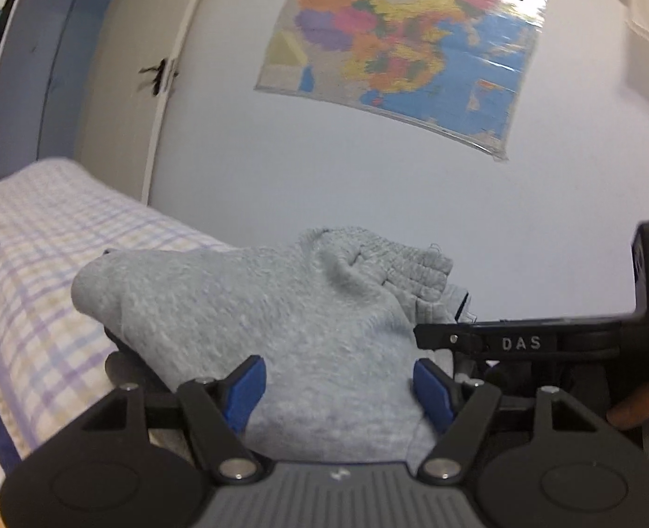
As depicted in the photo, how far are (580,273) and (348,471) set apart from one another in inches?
47.05

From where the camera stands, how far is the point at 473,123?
99.0 cm

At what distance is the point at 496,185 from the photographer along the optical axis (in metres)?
1.000

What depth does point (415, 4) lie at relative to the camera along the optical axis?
96.7 cm

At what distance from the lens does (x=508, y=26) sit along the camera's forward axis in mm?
850

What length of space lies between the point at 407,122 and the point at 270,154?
0.557 metres

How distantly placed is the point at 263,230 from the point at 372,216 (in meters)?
0.465

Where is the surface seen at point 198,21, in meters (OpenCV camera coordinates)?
(-0.619, -1.183, 1.316)

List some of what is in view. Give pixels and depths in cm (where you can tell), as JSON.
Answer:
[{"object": "coloured map", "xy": [399, 47], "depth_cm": 103.6}, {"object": "checked bed sheet", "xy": [39, 258]}]

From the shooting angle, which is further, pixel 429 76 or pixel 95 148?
pixel 95 148

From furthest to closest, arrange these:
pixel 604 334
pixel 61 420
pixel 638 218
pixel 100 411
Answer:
pixel 638 218
pixel 61 420
pixel 604 334
pixel 100 411

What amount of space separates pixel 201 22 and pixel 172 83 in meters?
0.338

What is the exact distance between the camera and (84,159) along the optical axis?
176.3 cm

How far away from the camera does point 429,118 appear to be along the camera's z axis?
1051mm

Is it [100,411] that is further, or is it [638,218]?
[638,218]

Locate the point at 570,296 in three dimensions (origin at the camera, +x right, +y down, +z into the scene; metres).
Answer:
(0.816, 0.098, 0.948)

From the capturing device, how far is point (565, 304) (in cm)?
96.4

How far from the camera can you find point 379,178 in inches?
46.46
